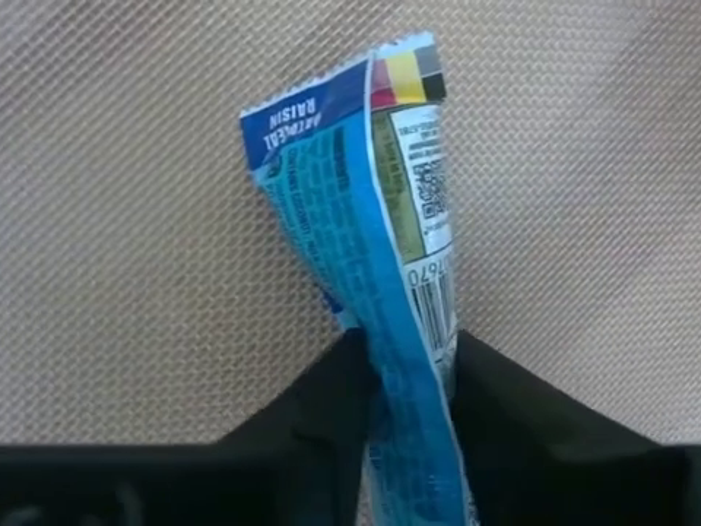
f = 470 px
Query: how far between the surface at column 513, row 377 and the blue-wrapped granola bar at column 358, row 189
Report lengths in cm.
Result: 4.1 cm or so.
Query: What's the length of the vector from the surface at column 656, row 41 to the surface at column 418, row 447 (cm)?
Result: 11.3 cm or so.
Query: Could you estimate how far the surface at column 444, row 424 is from the camera (cm)?
Result: It's about 8.6 cm away.
Query: I want to know how far the surface at column 110, row 418 is from the camera. Report lengths in cm.
Result: Looks like 10.1 cm.
Query: i need the depth for the blue-wrapped granola bar at column 358, row 189
Report lengths in cm.
Result: It's 8.0 cm away.
Query: Is the surface at column 418, row 447 nearer the camera than the surface at column 656, row 41, or is it the reverse?
Result: The surface at column 418, row 447, I think.
